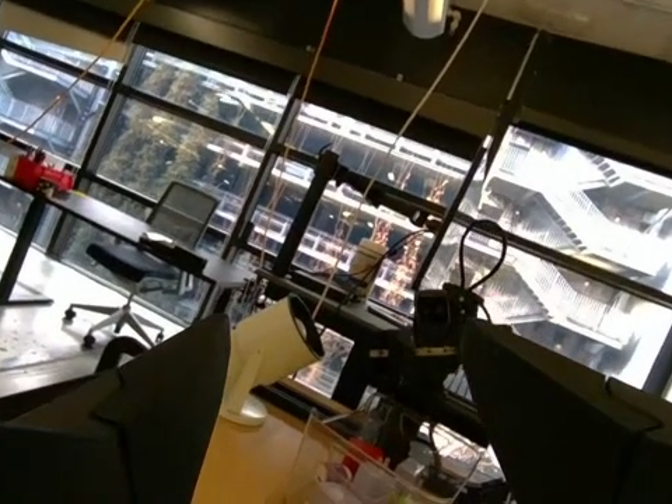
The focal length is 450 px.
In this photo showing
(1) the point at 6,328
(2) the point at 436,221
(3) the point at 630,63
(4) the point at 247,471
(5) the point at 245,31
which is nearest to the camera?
(4) the point at 247,471

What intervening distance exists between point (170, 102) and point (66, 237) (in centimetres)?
145.8

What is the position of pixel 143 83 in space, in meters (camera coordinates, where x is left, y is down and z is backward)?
(1.678, -1.470, -3.826)

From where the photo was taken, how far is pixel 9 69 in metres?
4.034

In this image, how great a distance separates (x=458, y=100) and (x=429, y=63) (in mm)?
344

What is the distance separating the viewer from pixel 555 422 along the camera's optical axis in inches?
2.95

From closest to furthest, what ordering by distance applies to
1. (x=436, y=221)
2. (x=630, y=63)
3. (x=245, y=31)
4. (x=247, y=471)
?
(x=247, y=471), (x=436, y=221), (x=630, y=63), (x=245, y=31)

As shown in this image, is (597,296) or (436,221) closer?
(436,221)

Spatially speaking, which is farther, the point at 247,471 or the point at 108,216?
the point at 108,216

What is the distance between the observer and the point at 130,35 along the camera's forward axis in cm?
384.2

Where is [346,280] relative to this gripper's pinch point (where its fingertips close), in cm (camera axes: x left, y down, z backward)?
(-3.1, 7.8, -145.0)

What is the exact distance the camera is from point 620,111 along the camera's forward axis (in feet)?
10.653

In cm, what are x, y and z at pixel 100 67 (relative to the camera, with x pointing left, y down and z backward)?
(210.2, -164.2, -387.8)

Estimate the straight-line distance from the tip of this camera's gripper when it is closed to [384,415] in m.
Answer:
0.670

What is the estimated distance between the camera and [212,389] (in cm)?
9.1

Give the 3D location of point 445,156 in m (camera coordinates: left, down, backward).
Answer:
(-0.815, -0.718, -3.468)

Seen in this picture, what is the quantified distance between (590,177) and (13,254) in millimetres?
3899

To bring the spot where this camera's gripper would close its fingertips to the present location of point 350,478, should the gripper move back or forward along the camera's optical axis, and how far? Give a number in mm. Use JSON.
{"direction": "forward", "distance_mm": 456}

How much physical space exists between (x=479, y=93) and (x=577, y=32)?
74.6cm

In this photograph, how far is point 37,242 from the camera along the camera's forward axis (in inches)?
148.29

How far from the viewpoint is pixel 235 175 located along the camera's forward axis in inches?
143.87

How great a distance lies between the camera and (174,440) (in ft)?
0.237

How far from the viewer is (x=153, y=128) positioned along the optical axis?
12.421 feet

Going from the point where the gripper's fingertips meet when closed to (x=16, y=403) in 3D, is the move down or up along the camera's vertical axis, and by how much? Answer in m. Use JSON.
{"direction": "down", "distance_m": 0.132}

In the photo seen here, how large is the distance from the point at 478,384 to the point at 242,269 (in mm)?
2559

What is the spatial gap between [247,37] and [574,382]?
13.128ft

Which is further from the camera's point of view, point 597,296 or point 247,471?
point 597,296
